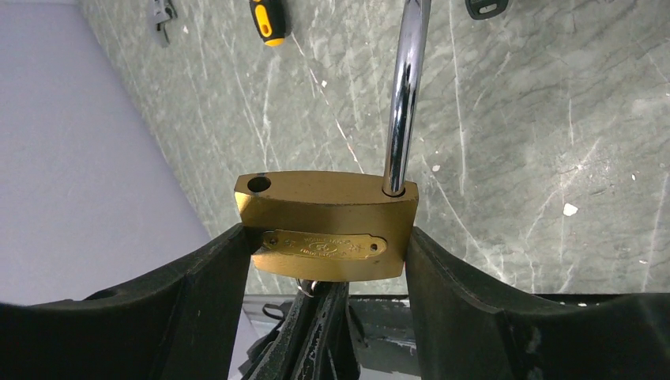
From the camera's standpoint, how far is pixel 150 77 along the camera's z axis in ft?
1.994

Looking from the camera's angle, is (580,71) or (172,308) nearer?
(172,308)

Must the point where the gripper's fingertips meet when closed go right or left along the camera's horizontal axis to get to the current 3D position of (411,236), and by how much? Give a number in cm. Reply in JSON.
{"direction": "right", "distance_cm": 3.3}

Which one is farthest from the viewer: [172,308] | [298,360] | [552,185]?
[552,185]

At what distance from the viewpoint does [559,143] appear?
9.26 inches

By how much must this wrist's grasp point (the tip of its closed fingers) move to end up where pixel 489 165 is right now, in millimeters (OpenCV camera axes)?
(125, -37, 125)

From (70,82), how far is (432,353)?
844 mm

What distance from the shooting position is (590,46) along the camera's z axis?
0.667 feet

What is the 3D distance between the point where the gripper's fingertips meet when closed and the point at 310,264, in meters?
0.017

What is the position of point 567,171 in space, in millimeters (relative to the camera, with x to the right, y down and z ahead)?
(160, -12, 239)

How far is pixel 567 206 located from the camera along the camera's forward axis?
0.249 meters

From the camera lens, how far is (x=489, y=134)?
0.264m

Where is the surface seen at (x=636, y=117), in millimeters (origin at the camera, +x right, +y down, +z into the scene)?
(177, -42, 203)

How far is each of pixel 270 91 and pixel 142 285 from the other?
0.360 meters

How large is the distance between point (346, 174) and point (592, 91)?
18.0 centimetres

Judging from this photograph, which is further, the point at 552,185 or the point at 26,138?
the point at 26,138

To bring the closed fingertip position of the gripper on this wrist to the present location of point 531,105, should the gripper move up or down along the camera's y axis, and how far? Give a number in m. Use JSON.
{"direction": "up", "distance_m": 0.076}

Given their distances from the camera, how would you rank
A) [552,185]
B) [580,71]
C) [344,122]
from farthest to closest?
[344,122], [552,185], [580,71]

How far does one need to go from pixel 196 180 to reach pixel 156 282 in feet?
2.066

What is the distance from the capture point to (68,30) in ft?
2.275

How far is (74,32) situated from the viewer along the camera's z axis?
0.699 metres

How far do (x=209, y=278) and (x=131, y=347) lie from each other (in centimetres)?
3.5

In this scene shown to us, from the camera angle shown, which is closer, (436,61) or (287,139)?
(436,61)

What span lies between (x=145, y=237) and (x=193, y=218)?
10.2 centimetres

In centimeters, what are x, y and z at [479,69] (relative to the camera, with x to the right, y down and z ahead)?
(10.1, -8.7, 24.9)

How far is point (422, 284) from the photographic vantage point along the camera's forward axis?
110 millimetres

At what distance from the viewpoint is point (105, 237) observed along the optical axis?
2.124ft
